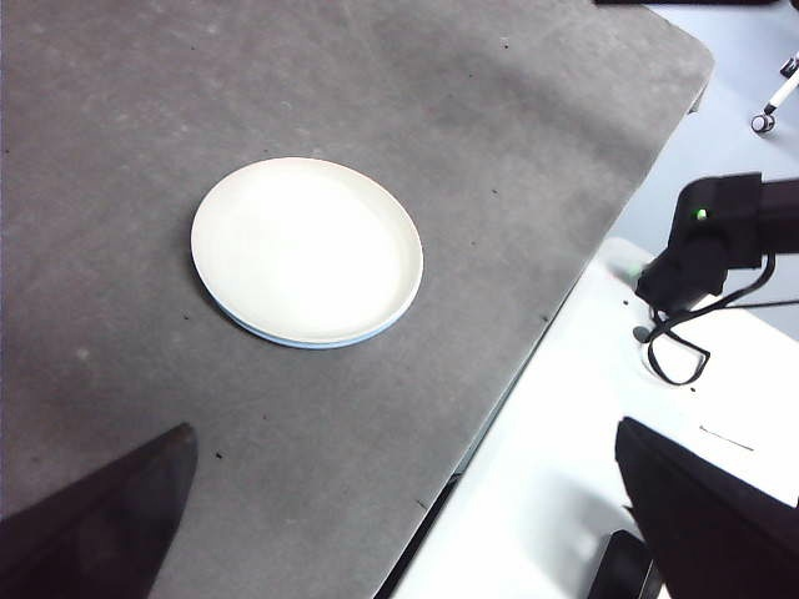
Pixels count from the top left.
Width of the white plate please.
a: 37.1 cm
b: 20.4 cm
b: 20.4 cm
